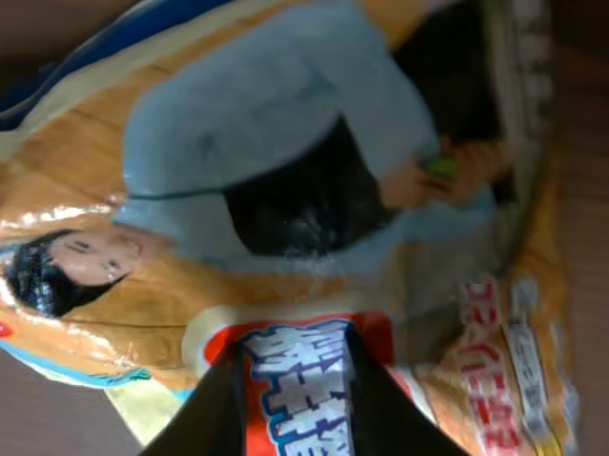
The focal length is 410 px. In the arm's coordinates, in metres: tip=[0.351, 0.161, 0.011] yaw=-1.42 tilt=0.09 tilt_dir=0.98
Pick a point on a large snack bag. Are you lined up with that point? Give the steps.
Large snack bag: pixel (251, 184)
Where the gripper would land: (282, 377)
Offset right in the image: about -0.008 m
Offset up in the image: about 0.044 m
Image right, in the arm's axes = (cos(yaw), sin(yaw)) = (cos(-1.42), sin(-1.42)) = (0.150, -0.989)
Image up, in the arm's axes = (-sin(yaw), cos(yaw)) = (0.989, 0.150)
Move = offset right * image right + offset up * image up = -0.008 * (0.150, -0.989) + 0.044 * (0.989, 0.150) = (0.042, 0.015) m
New position = tip + move = (0.351, 0.161) + (0.042, 0.015) = (0.393, 0.176) m
Length of the move = sqrt(0.042^2 + 0.015^2) = 0.045 m
Lined up (within 0.02 m)? 0.045 >= 0.02, so no
